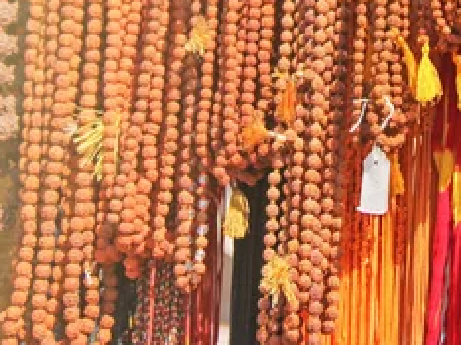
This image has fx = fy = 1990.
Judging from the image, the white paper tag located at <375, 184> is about thirty-four millimetres long.
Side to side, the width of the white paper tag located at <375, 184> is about twelve millimetres.
